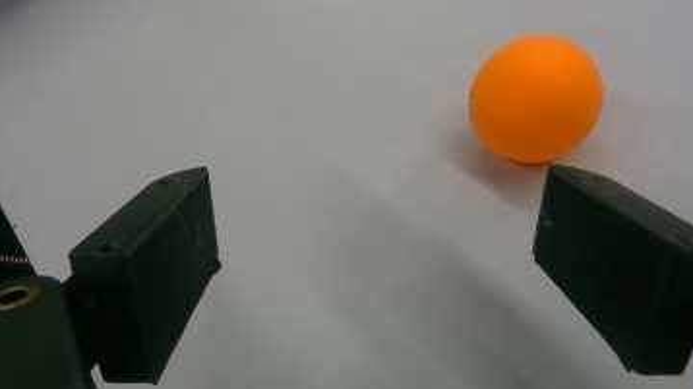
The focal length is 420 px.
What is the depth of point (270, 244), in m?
0.16
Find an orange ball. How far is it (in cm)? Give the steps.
Location: (535, 97)
Opposite edges: (537, 37), (537, 161)
Apparent size = 161 - 37 = 124 px
Physical size: about 3.7 cm
Depth = focal length * physical size / apparent size = 420 * 3.7 / 124 = 12.5 cm
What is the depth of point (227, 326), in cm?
14.7
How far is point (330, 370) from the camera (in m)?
0.13
